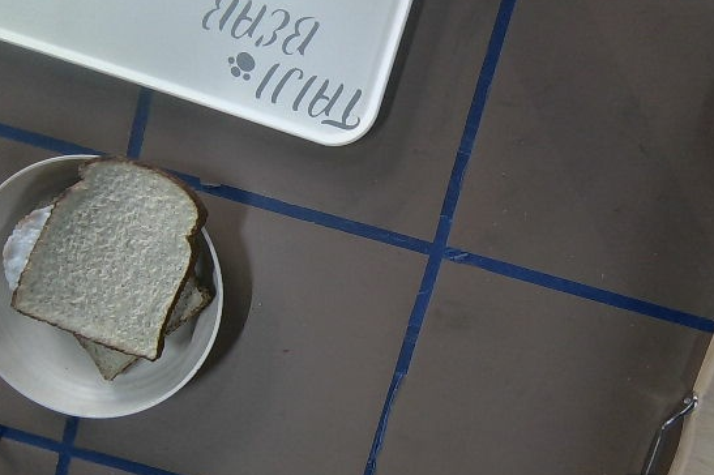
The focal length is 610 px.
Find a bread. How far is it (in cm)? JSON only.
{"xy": [105, 274], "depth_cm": 43.6}
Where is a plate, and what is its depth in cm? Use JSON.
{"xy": [38, 358], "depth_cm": 47.9}
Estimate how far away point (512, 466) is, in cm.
48.7
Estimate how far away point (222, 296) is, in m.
0.450
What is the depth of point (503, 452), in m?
0.486
